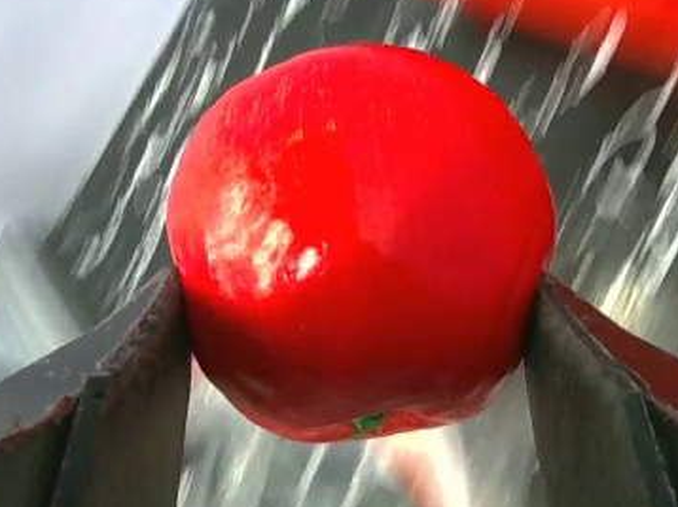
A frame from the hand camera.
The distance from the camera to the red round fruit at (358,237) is 0.113 m.
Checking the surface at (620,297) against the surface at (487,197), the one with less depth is the surface at (487,197).
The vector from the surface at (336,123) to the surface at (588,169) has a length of 0.302 m.
